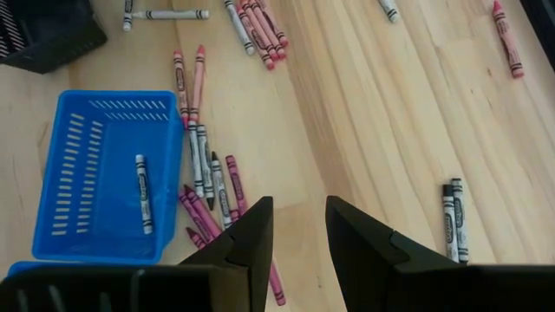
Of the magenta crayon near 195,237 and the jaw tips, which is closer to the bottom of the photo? the magenta crayon near 195,237
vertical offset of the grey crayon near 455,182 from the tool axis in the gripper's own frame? down 6.6 cm
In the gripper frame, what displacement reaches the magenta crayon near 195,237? left 9.1 cm, down 11.8 cm, forward 14.2 cm
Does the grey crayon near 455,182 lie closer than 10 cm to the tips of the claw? no
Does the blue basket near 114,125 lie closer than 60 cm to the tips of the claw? yes
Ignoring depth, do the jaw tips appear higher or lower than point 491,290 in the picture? higher
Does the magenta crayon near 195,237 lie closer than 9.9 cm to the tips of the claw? no
